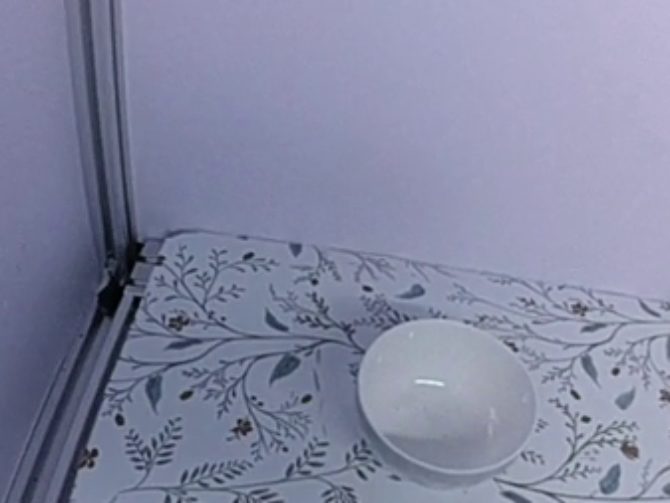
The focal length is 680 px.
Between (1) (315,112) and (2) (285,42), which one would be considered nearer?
(2) (285,42)

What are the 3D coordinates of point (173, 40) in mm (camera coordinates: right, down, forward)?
(-118, -157, 477)

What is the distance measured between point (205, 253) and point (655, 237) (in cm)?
39.1

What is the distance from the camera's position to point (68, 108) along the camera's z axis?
46.9cm

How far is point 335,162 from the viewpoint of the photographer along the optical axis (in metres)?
0.538

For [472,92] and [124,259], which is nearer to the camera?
[472,92]

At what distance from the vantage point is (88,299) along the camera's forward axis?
1.846ft

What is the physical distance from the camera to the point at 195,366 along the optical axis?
0.479 metres

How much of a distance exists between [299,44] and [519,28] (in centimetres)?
15.6

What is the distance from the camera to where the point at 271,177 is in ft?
1.809

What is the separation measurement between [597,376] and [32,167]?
455 mm

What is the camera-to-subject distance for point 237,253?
57.5cm

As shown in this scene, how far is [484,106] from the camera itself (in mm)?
492

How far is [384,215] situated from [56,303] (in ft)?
0.904

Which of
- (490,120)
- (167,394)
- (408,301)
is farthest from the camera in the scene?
(408,301)

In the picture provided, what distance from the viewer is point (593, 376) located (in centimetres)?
51.5

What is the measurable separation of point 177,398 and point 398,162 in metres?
0.247

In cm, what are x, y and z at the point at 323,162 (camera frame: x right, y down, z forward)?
(-0.9, -7.1, 53.9)

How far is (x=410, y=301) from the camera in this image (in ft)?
1.818

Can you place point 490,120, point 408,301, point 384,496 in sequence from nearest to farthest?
1. point 384,496
2. point 490,120
3. point 408,301

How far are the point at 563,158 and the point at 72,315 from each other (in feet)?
1.370

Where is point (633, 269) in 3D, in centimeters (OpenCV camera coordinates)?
(27.0, 1.2, 57.5)

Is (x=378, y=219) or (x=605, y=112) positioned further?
(x=378, y=219)
